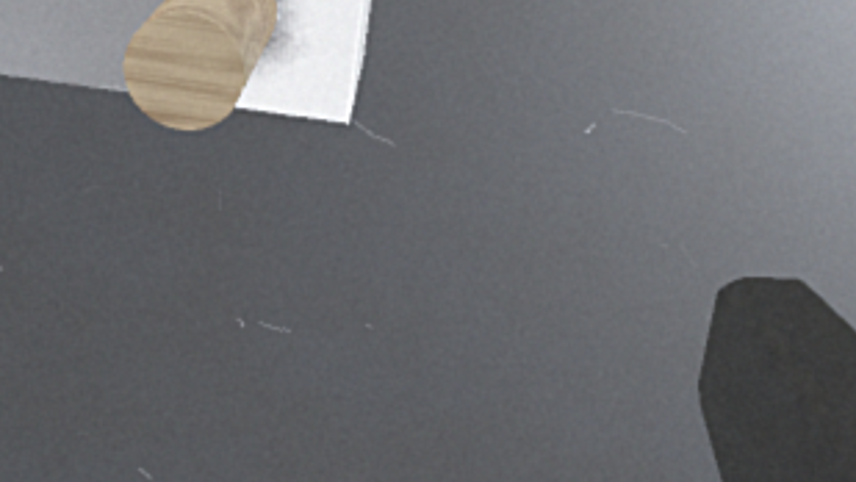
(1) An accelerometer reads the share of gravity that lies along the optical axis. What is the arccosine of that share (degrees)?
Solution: 25
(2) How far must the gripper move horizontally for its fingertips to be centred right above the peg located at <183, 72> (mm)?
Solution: 24
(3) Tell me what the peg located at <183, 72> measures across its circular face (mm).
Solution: 15
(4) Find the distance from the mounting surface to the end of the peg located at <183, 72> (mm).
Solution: 31
